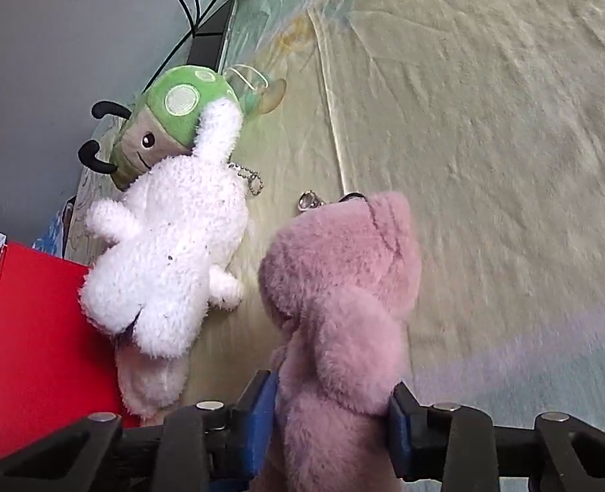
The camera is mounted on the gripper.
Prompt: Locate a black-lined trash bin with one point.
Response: I can't spot any black-lined trash bin.

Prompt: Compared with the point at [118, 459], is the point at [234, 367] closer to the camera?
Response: nope

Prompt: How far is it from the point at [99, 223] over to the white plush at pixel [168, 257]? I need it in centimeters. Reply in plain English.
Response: The distance is about 4.4 cm.

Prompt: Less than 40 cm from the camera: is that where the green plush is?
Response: yep

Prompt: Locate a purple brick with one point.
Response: I can't find the purple brick in this picture.

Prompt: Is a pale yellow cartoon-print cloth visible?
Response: yep

